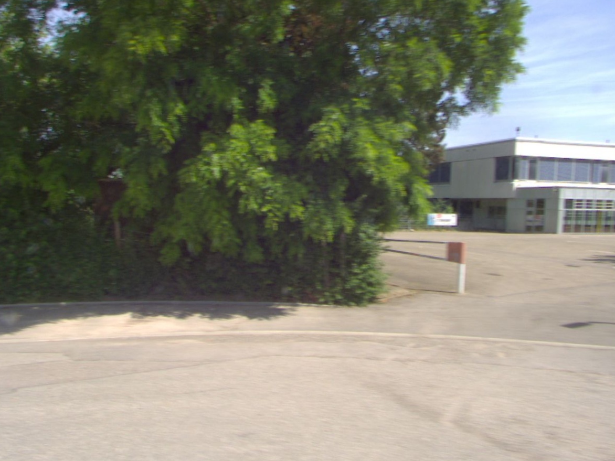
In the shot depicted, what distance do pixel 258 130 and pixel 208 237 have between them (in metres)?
2.54

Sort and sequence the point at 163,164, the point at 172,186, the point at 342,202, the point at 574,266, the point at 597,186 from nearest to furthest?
the point at 163,164, the point at 342,202, the point at 172,186, the point at 574,266, the point at 597,186

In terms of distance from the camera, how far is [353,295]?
32.3ft

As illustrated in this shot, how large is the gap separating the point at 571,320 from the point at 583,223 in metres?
39.6

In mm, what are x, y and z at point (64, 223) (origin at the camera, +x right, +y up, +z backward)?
(-4644, 137, -9520)

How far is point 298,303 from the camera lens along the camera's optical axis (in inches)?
381

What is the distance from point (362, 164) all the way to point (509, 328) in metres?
3.66

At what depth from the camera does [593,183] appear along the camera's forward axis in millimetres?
50616

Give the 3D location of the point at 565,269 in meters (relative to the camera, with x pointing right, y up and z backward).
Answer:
(7.47, -1.10, -15.59)

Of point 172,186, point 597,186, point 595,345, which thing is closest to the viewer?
point 595,345

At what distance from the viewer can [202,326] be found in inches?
311

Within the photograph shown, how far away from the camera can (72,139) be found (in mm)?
9581

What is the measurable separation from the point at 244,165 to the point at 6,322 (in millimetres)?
4555

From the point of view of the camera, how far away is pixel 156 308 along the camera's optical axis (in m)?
9.22

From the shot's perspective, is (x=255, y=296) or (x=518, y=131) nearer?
(x=255, y=296)

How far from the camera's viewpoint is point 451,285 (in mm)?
11956

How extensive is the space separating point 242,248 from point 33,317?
384 cm

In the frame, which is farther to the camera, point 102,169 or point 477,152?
point 477,152

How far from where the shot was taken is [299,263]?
381 inches

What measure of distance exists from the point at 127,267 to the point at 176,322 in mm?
2351

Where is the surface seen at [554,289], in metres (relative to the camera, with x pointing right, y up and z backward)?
(5.34, -1.24, -11.64)

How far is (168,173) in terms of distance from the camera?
8.78m

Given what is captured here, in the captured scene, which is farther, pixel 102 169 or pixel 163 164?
pixel 102 169
